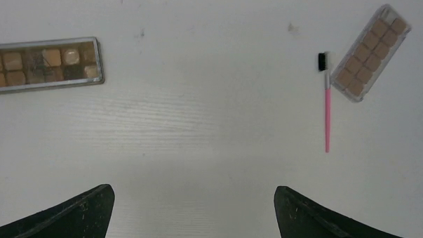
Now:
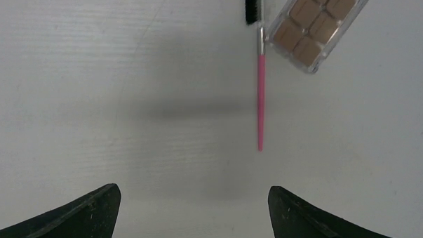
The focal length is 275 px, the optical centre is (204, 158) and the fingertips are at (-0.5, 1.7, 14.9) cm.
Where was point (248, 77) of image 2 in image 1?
[319, 102]
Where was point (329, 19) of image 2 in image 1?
[367, 71]
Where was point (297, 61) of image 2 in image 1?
[350, 93]
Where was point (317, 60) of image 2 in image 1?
[362, 93]
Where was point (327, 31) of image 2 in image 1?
[366, 77]
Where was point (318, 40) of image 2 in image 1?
[362, 82]
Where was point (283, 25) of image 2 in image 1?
[341, 72]
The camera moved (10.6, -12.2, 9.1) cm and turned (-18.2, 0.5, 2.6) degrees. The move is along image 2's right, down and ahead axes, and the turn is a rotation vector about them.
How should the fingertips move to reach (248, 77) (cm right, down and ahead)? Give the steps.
Match in image 1: (319, 102)
Lens distortion: small
Without the rotation = (319, 102) rotated by (18.2, -0.5, -2.6) degrees = (326, -5)
Disparity in y = -5 - 77 = -82 px
Pixels from centre = -5 - 158 = -163 px
Depth = (focal length * move down - pixels from centre * move ahead) / disparity = (275 * (-12.2) - (-163) * 9.1) / (-82) = (-3355 - (-1483.3)) / (-82) = -1871.7 / (-82) = 22.8 cm
Right of the camera = (x - centre x) * depth / focal length = (248 - 204) * 22.8 / 275 = 3.6 cm
Down from the camera = (y - centre y) * depth / focal length = (77 - 158) * 22.8 / 275 = -6.7 cm
From the fingertips = (right, down, depth) - fingertips = (3.6, -6.7, 22.8) - (-0.5, 1.7, 14.9) = (4.1, -8.4, 7.9) cm
Between the fingers? no
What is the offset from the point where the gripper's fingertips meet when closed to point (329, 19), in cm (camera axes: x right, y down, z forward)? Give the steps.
Match in image 1: (367, 71)
Lens distortion: small
Without the rotation = (367, 71) rotated by (18.2, -0.5, -2.6) degrees = (386, -48)
Disparity in y = -48 - 19 = -67 px
Pixels from centre = -48 - 158 = -206 px
Depth = (focal length * move down - pixels from centre * move ahead) / disparity = (275 * (-12.2) - (-206) * 9.1) / (-67) = (-3355 - (-1874.6)) / (-67) = -1480.4 / (-67) = 22.1 cm
Right of the camera ~ 10.2 cm
Down from the camera ~ -11.3 cm
From the fingertips = (right, down, depth) - fingertips = (10.2, -11.3, 22.1) - (-0.5, 1.7, 14.9) = (10.7, -13.0, 7.2) cm
Between the fingers? no
